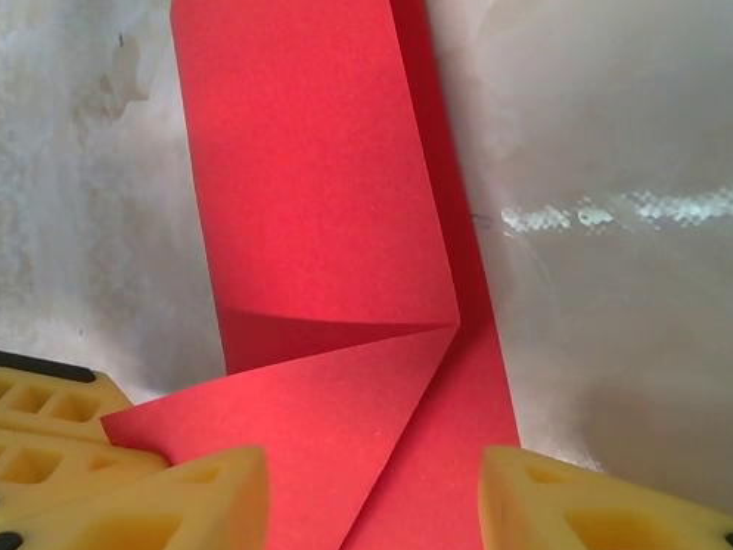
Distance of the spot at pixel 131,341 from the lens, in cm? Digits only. 23.3
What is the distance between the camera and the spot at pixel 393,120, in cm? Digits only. 11.7
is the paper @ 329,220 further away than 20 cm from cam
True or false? false
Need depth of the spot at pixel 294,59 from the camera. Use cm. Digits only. 13.6
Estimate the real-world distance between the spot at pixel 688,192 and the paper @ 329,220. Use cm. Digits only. 7.6
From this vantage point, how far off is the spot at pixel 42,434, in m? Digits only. 0.143
